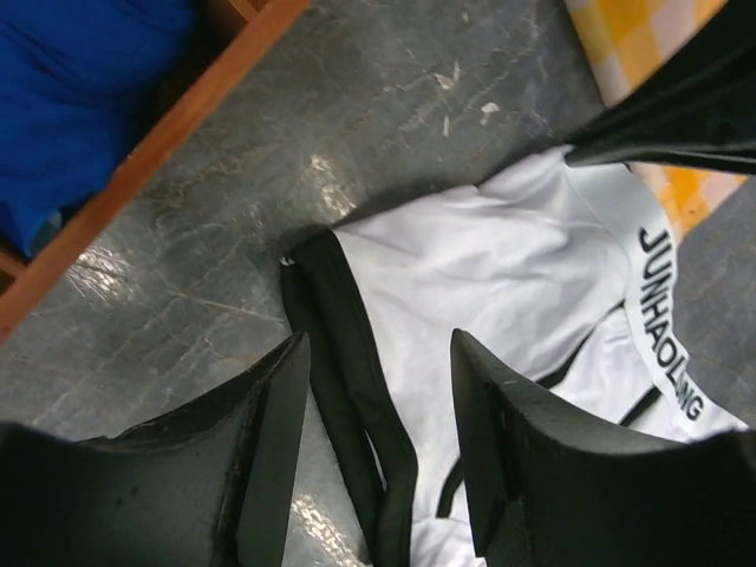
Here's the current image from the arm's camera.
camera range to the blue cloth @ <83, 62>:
10.4cm.
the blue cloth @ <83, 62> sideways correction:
Left 6.7cm.
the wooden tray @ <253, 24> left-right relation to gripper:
Left.
